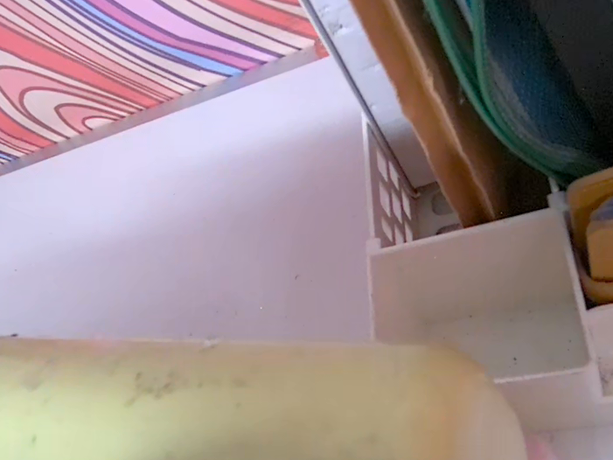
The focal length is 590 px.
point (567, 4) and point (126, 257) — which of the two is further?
point (126, 257)

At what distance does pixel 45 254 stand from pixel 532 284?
42.5 cm

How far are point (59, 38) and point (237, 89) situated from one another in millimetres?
160

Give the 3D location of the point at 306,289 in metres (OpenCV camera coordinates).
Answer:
(0.000, 0.037, 0.386)

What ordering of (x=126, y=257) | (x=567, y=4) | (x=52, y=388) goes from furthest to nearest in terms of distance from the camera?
1. (x=126, y=257)
2. (x=567, y=4)
3. (x=52, y=388)

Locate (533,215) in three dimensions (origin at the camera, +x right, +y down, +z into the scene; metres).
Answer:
(0.092, -0.005, 0.238)

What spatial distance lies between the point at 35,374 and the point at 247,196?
32.8 cm

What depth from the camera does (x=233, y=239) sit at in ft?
1.43

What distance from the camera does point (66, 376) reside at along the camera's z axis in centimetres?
12.0

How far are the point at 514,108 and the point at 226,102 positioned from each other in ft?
1.09

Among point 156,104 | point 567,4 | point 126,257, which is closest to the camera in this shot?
point 567,4

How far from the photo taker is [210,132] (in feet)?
1.65

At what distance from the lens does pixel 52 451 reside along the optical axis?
11.2 centimetres

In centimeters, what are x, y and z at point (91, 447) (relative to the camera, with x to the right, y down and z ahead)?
(-4.0, 3.8, 10.8)

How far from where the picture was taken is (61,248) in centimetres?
52.4

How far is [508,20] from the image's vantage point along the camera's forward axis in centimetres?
19.3

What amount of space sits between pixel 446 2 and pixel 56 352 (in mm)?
137

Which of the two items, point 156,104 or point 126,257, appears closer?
point 126,257

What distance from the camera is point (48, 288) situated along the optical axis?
0.51 m

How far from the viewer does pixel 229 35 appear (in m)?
0.50

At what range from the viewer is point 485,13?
0.606 ft

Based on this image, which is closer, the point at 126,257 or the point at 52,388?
the point at 52,388

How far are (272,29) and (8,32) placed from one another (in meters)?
0.23
